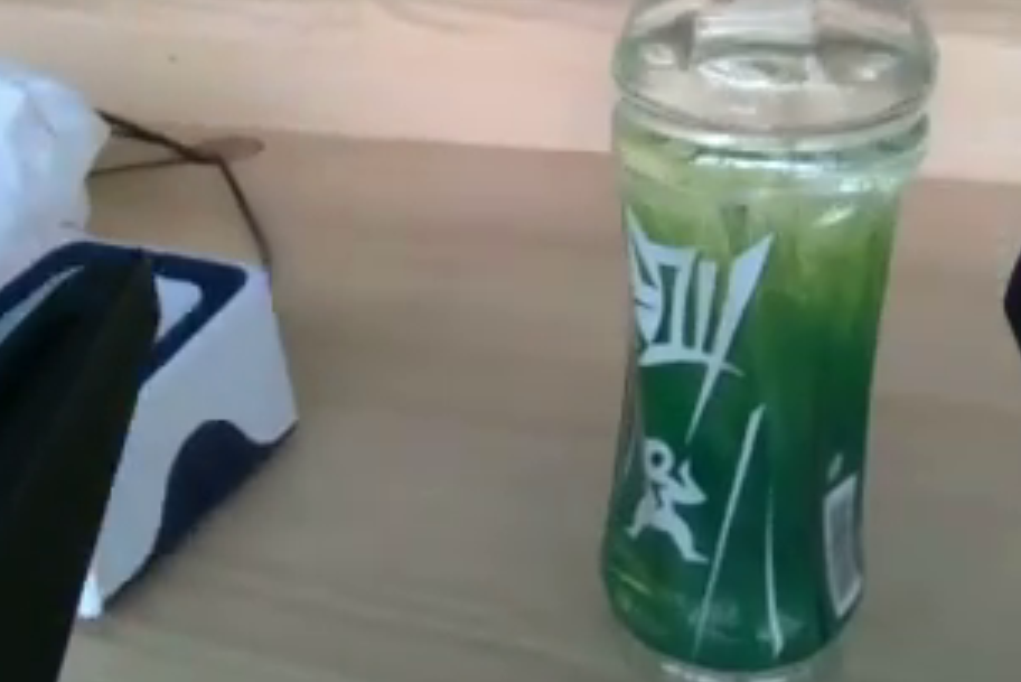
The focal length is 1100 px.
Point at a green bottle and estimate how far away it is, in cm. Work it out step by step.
Location: (760, 361)
Edge pixels: (623, 203), (902, 209)
Size in the image = sqrt((902 - 623)^2 + (209 - 203)^2) = 279 px
True size: about 5.8 cm
Depth = focal length * true size / size in the image = 1100 * 5.8 / 279 = 22.9 cm
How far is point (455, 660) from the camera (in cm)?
29.8
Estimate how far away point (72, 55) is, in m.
0.73
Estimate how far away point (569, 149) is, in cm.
62.4
